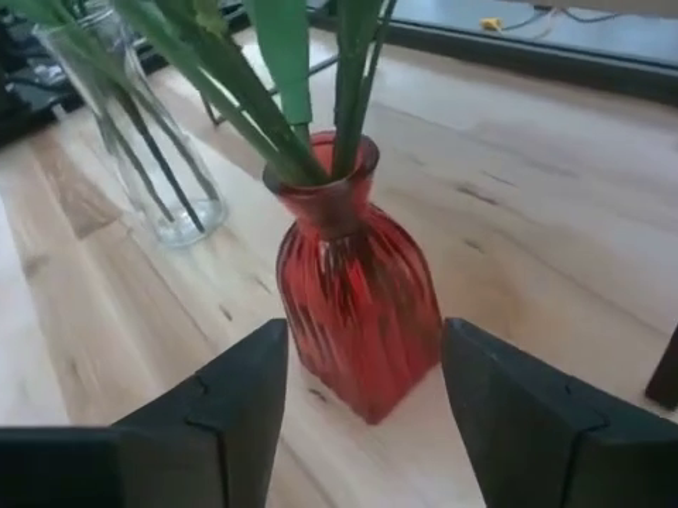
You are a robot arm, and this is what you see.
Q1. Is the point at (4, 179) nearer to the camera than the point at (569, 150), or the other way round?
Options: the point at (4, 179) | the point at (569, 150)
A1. the point at (569, 150)

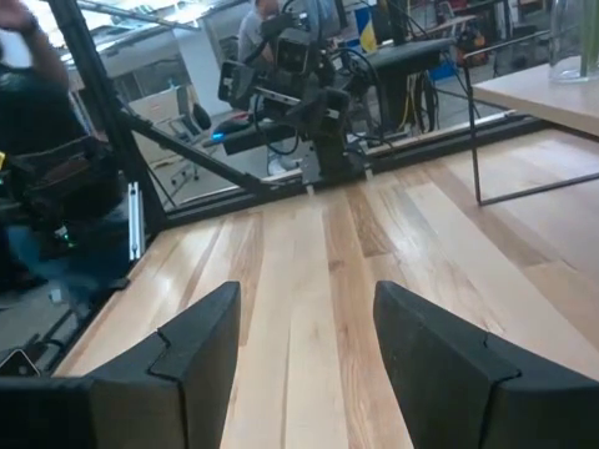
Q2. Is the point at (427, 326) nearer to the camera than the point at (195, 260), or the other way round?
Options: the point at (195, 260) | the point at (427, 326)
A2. the point at (427, 326)

